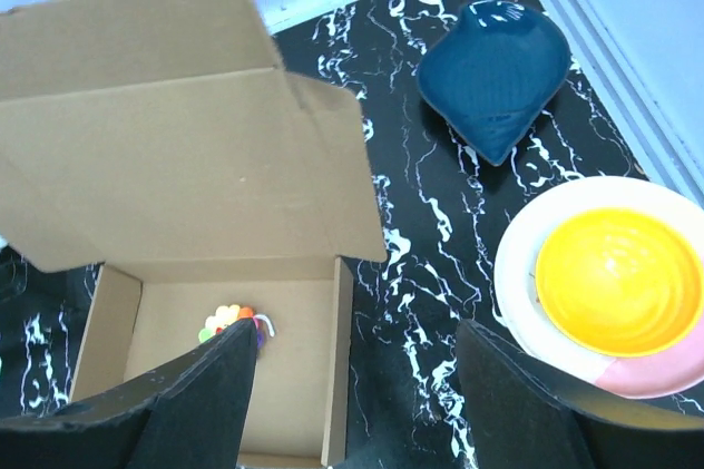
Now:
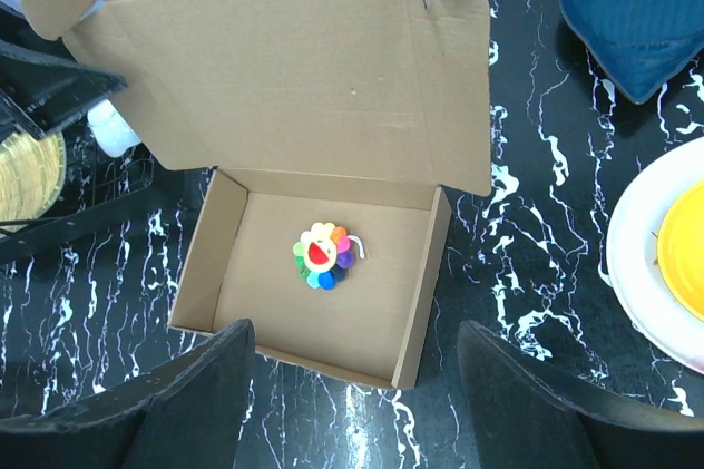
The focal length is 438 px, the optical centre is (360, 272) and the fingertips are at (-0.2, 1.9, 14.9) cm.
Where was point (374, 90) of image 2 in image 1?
[263, 176]
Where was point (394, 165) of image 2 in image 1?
[292, 242]
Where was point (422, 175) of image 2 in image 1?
[320, 248]
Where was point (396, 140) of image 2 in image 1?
[290, 219]
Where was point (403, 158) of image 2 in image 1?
[300, 235]
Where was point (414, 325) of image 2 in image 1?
[335, 394]
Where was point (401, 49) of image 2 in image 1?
[283, 139]
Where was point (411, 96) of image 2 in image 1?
[299, 179]
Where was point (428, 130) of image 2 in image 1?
[319, 208]
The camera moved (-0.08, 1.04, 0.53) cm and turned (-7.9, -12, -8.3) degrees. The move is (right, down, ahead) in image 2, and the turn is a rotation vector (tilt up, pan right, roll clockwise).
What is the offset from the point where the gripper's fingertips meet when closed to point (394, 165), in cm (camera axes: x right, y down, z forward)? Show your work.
Same point in image 1: (292, 242)
Lens distortion: small, but the shift is too small to rely on once the turn is undone
Estimated depth: about 38.9 cm
Right of the camera = (x - centre x) * depth / focal length = (394 - 360) * 38.9 / 438 = 3.0 cm
Down from the camera = (y - centre y) * depth / focal length = (165 - 272) * 38.9 / 438 = -9.5 cm
From the fingertips = (right, down, depth) - fingertips = (3.0, -9.5, 38.9) - (-0.2, 1.9, 14.9) = (3.2, -11.4, 24.0) cm
Would the fingertips close on that exact spot? no
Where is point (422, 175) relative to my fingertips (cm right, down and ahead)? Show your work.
Same point in image 1: (320, 248)
Lens distortion: small, but the shift is too small to rely on once the turn is undone
Estimated depth: about 38.7 cm
Right of the camera = (x - centre x) * depth / focal length = (422 - 360) * 38.7 / 438 = 5.5 cm
Down from the camera = (y - centre y) * depth / focal length = (175 - 272) * 38.7 / 438 = -8.6 cm
From the fingertips = (right, down, depth) - fingertips = (5.5, -8.6, 38.7) - (-0.2, 1.9, 14.9) = (5.7, -10.5, 23.8) cm
Would the fingertips close on that exact spot? no
